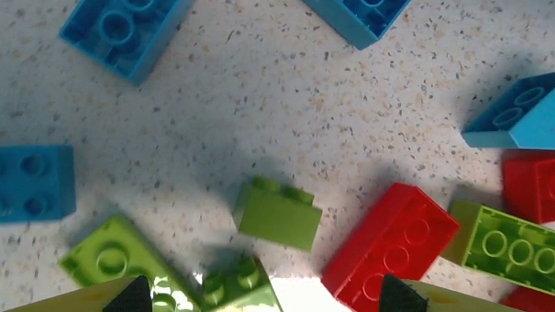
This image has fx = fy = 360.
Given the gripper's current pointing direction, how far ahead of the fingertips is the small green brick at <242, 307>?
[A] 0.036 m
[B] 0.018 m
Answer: A
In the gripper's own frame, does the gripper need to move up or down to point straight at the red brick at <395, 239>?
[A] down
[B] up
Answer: A
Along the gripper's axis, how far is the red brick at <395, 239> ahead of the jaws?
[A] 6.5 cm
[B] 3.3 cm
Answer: A
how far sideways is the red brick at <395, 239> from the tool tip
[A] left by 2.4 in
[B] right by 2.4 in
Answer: B
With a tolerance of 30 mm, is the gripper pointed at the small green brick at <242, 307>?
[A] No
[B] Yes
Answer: A
